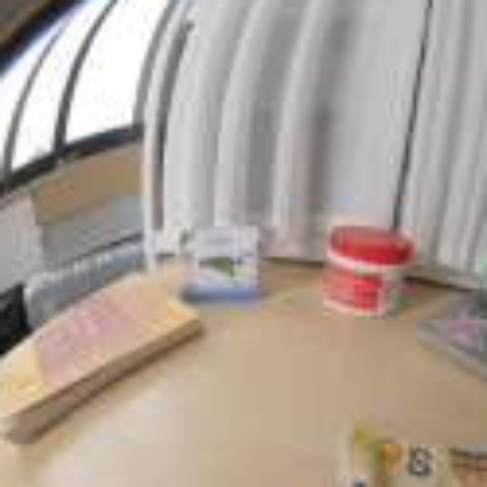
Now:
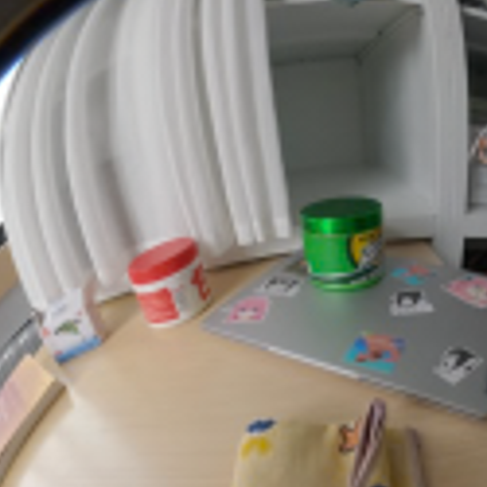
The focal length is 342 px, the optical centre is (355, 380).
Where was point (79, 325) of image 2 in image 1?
[239, 268]
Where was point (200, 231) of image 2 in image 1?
[415, 234]
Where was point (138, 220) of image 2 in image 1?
[333, 189]
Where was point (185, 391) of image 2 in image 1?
[407, 393]
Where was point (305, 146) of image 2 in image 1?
hidden
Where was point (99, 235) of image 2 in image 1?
[291, 183]
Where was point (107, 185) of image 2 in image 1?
[313, 135]
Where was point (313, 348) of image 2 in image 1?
out of view
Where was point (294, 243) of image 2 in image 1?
[474, 281]
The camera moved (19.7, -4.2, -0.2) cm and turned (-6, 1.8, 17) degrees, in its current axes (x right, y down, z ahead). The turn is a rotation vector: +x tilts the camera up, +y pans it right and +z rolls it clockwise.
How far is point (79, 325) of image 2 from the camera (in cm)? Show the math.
Same point in image 1: (239, 268)
Lens distortion: too large to triangulate
Depth ≈ 35.0 cm
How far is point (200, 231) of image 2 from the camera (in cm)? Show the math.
Same point in image 1: (415, 234)
Lens distortion: too large to triangulate
Depth ≈ 37.8 cm
